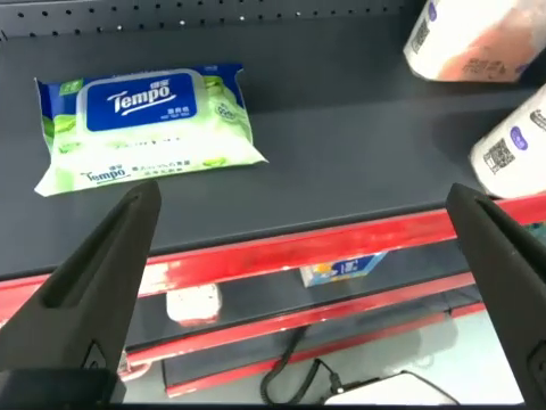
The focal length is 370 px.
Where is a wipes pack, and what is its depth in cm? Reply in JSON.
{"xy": [150, 124], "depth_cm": 30.9}
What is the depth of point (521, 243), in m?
0.092
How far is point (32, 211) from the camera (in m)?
0.322
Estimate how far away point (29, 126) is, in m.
0.366
